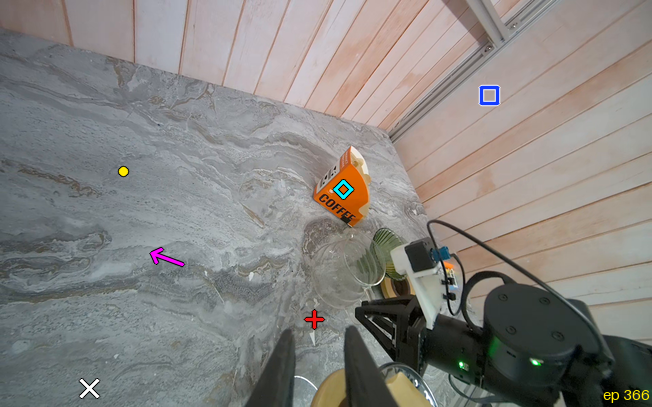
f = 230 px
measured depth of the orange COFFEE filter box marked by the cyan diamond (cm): 44.9
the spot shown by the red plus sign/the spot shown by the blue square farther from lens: spot shown by the blue square
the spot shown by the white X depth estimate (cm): 21.4
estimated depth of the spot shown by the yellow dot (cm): 30.7
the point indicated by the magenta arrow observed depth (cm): 28.7
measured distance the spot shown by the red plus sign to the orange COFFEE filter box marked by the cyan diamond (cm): 22.4
